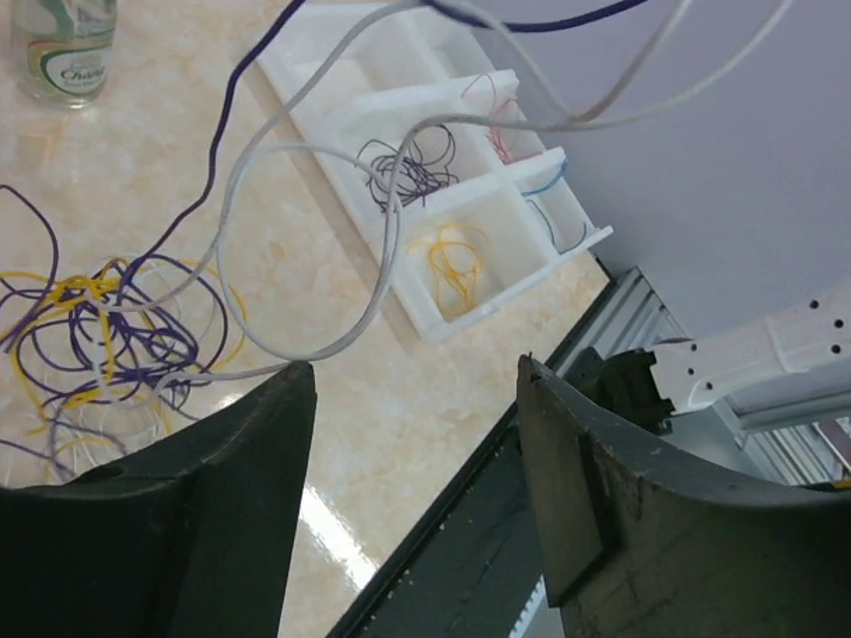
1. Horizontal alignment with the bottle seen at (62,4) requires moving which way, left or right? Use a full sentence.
From the hand's current position, the bottle seen at (62,4) is to the left.
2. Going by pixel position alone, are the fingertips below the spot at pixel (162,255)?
Yes.
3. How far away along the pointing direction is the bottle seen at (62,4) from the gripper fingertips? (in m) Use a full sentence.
The along-axis distance from the fingertips to the bottle seen at (62,4) works out to 0.315 m.
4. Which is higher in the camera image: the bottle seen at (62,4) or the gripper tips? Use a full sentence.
In the camera image, the bottle seen at (62,4) appears higher than the gripper tips.
